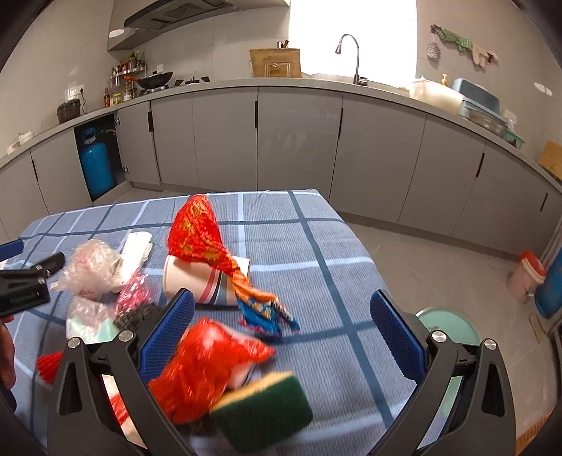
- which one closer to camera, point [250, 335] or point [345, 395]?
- point [345, 395]
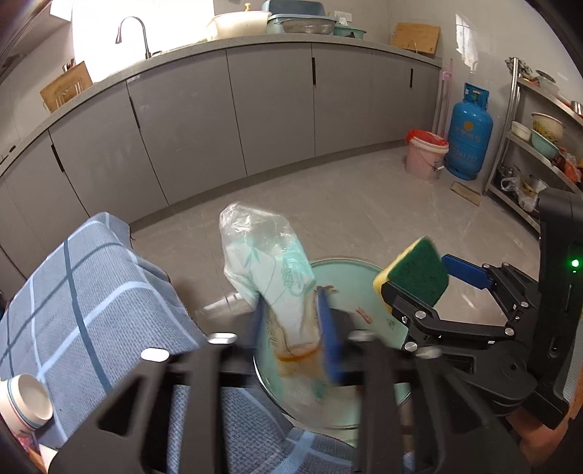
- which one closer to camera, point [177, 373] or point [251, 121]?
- point [177, 373]
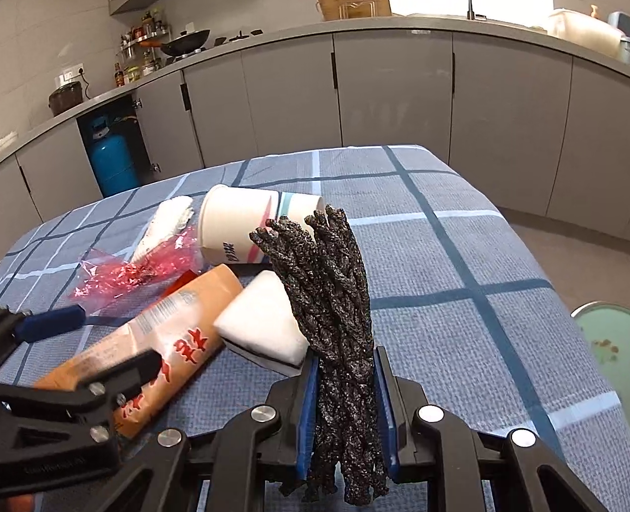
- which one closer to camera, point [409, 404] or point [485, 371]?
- point [409, 404]
